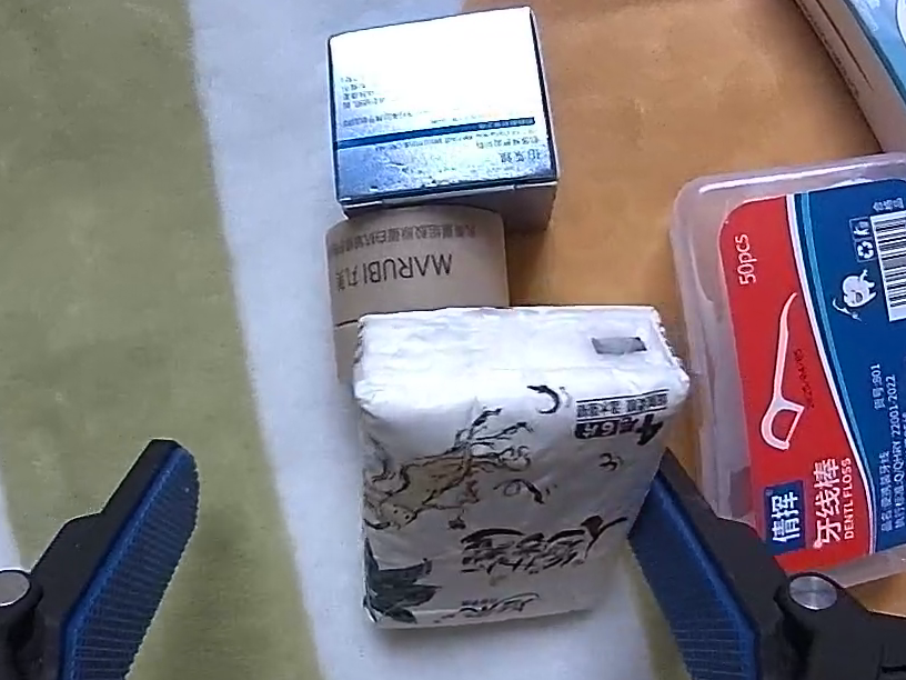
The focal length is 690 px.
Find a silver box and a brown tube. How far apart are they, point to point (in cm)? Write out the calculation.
Silver box: at (445, 119), depth ≈ 11.8 cm
Brown tube: at (418, 275), depth ≈ 11.9 cm
Gap across the image ≈ 2.8 cm
Depth gap = 11.9 − 11.8 = 0.1 cm
Total distance = √(gap across the image² + depth gap²) = √(2.8² + 0.1²) = 2.8 cm
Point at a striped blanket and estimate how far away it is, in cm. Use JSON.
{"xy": [57, 41], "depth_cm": 15.3}
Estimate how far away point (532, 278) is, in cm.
14.1
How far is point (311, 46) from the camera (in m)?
0.15
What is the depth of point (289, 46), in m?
0.15
